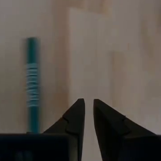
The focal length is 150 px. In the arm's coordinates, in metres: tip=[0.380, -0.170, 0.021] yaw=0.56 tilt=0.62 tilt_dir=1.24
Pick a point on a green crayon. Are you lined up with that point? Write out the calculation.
Green crayon: at (32, 85)
Where the gripper would land if it went straight down: (72, 103)
Offset right in the picture ≈ -0.037 m
Offset up in the picture ≈ 0.018 m
Picture right, in the arm's axes = (cos(yaw), sin(yaw)) = (cos(0.56), sin(0.56)) = (0.847, 0.531)
Picture up, in the arm's axes = (-sin(yaw), cos(yaw)) = (-0.531, 0.847)
Move = offset right × picture right + offset up × picture up = -0.037 × (0.847, 0.531) + 0.018 × (-0.531, 0.847) = (-0.041, -0.004) m
New position = tip + move = (0.380, -0.170) + (-0.041, -0.004) = (0.339, -0.174) m
Length of the move = √((-0.041)² + (-0.004)²) = 0.041 m
Lined up (within 0.02 m)? 0.041 ≥ 0.02, so no
